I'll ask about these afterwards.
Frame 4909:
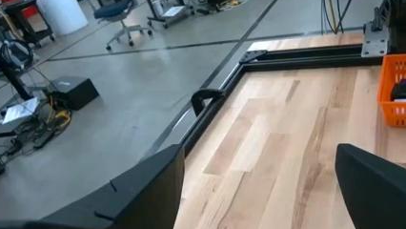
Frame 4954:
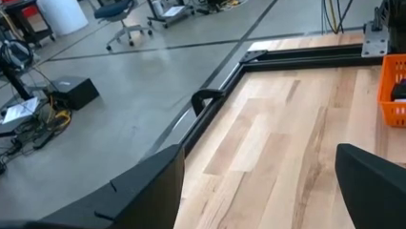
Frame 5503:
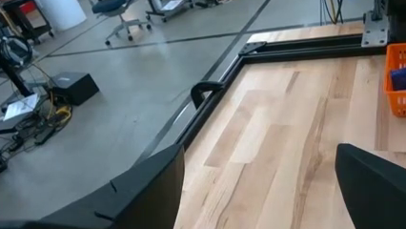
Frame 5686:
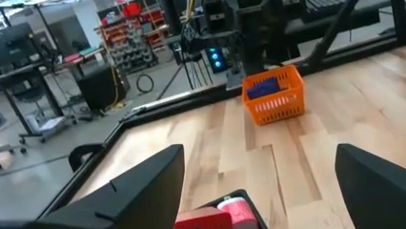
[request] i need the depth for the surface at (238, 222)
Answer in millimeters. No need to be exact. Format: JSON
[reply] {"answer_mm": 253}
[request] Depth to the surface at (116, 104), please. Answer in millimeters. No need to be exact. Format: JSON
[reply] {"answer_mm": 5097}
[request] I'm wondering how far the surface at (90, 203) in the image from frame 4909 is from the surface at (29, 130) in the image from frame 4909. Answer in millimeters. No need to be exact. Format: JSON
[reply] {"answer_mm": 3605}
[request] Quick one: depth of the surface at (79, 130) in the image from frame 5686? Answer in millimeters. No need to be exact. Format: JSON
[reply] {"answer_mm": 4497}
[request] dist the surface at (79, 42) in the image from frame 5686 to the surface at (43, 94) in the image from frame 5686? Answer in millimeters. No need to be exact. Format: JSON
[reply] {"answer_mm": 975}
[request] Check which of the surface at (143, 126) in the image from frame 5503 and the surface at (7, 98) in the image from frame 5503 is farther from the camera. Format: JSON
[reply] {"answer": "surface at (7, 98) in the image from frame 5503"}
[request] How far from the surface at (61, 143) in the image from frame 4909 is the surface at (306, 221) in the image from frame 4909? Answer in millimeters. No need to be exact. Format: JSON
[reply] {"answer_mm": 2816}
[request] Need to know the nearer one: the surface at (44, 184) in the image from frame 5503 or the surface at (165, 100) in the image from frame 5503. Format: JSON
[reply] {"answer": "surface at (44, 184) in the image from frame 5503"}
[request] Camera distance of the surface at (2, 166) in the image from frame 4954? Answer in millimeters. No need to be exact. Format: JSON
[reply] {"answer_mm": 2794}
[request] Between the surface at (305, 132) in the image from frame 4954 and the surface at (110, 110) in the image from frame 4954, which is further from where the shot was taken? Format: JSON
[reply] {"answer": "surface at (110, 110) in the image from frame 4954"}
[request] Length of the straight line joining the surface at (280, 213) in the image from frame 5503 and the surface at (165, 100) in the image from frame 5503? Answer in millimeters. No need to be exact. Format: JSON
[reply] {"answer_mm": 2436}
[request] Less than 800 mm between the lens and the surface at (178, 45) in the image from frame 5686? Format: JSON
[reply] {"answer": false}
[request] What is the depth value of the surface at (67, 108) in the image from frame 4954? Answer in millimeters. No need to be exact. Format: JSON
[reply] {"answer_mm": 3433}
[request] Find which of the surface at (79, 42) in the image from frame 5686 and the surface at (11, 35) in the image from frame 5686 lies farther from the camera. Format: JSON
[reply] {"answer": "surface at (79, 42) in the image from frame 5686"}
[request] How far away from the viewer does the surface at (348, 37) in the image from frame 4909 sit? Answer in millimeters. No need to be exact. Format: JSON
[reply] {"answer_mm": 737}
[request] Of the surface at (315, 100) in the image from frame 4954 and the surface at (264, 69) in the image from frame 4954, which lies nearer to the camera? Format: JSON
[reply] {"answer": "surface at (315, 100) in the image from frame 4954"}
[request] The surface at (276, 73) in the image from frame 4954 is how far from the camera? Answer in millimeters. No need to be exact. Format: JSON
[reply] {"answer_mm": 726}
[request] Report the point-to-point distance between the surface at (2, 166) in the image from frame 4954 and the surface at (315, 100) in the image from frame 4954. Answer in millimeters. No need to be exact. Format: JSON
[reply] {"answer_mm": 2949}
